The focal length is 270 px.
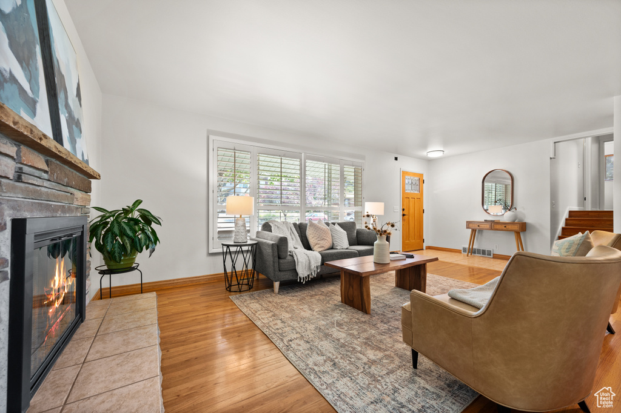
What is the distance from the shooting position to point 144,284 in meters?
3.50

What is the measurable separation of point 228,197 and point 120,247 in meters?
1.36

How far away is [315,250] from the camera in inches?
164

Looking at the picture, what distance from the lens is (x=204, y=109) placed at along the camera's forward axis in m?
3.80

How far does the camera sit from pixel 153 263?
357 centimetres

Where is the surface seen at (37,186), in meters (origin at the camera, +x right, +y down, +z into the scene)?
(-1.14, -0.08, 1.14)

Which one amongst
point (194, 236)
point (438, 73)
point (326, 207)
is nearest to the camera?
point (438, 73)

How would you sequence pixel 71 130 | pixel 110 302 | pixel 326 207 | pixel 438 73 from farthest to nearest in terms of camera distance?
pixel 326 207 → pixel 438 73 → pixel 110 302 → pixel 71 130

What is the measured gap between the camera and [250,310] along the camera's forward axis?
2824 millimetres

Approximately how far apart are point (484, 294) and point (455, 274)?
3.04 m

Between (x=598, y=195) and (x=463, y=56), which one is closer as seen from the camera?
(x=463, y=56)

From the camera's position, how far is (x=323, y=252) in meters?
3.97

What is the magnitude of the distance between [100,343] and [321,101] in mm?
3196

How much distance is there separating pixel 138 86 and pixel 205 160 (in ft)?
3.94

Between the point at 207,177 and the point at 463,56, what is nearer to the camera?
the point at 463,56

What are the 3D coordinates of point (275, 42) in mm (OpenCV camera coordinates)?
(-291, -1373, 2283)

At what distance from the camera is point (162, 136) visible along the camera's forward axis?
3.71 meters

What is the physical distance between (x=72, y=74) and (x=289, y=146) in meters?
3.21

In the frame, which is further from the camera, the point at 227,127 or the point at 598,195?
the point at 598,195

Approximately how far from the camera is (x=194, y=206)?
3922 mm

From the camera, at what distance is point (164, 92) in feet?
10.8

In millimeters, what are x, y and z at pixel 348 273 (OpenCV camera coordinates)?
(413, 730, 2980)

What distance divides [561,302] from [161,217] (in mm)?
3954
